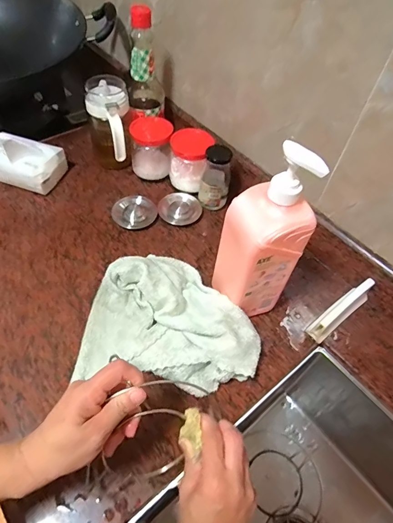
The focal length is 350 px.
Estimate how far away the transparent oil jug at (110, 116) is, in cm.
70.3
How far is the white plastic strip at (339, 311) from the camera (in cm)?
55.3
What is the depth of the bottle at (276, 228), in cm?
46.1
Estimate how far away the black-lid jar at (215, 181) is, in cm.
65.6
